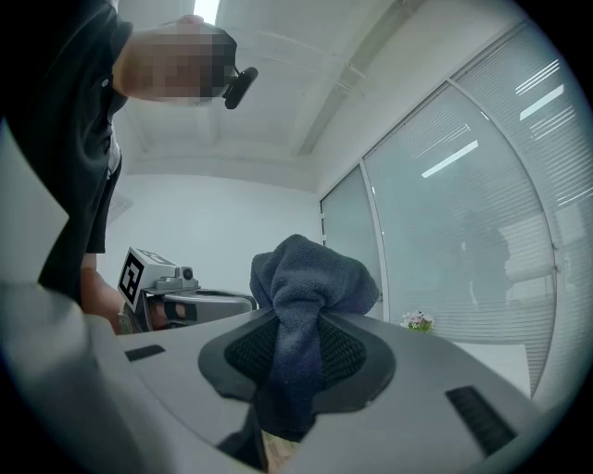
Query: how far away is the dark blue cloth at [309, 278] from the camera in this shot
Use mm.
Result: 96 mm
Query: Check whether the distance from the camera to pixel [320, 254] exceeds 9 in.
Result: nope
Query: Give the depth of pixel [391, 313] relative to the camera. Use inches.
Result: 35.0 in
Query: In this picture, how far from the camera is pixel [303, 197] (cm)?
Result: 207.1 cm
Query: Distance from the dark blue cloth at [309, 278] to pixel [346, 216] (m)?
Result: 1.555 m
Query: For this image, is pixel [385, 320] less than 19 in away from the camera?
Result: nope
